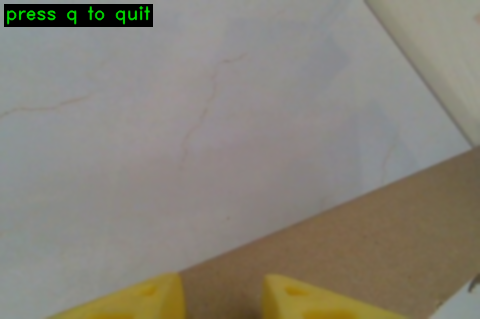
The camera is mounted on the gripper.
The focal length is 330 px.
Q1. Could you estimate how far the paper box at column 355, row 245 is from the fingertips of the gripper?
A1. ~64 mm.

